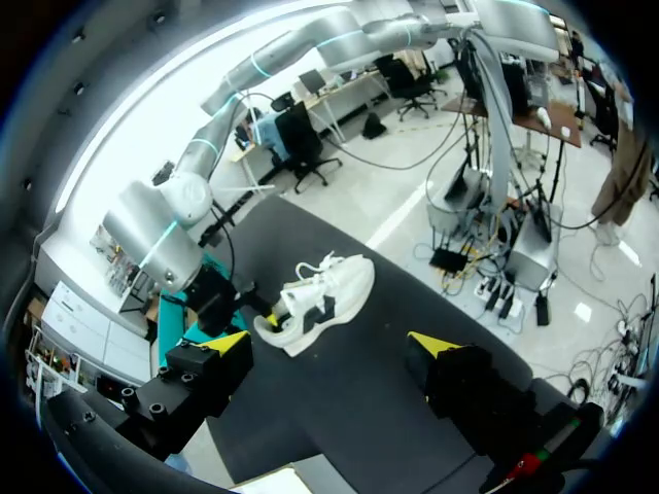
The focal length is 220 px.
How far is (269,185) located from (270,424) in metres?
3.193

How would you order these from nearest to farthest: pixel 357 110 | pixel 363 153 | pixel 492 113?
1. pixel 492 113
2. pixel 363 153
3. pixel 357 110

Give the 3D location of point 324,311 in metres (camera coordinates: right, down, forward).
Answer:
(-0.011, 0.123, 0.444)

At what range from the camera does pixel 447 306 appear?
37.0cm

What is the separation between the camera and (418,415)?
0.273 meters

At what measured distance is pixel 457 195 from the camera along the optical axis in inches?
39.94

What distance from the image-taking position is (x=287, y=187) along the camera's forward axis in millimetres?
2805

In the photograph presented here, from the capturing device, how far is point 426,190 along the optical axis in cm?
159.9

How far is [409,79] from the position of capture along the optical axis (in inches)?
90.52

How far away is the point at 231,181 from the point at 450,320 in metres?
3.278

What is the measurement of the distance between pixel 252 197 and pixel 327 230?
2.922 meters

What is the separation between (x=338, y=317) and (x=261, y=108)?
3.294 meters

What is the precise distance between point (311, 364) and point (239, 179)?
3159 mm

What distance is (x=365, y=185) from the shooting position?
204.3cm

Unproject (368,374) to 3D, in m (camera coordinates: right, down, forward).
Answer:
(0.072, 0.232, 0.365)

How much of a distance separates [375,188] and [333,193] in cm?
47.0

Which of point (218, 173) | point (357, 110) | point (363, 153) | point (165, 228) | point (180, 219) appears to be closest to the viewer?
point (165, 228)

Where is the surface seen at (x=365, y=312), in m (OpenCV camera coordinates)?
(0.075, 0.128, 0.450)

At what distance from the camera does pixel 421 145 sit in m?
2.034

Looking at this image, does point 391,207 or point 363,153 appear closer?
point 391,207

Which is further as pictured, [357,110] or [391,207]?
[357,110]

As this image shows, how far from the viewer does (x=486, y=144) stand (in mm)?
1582

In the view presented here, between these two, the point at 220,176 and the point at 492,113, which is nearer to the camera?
the point at 492,113
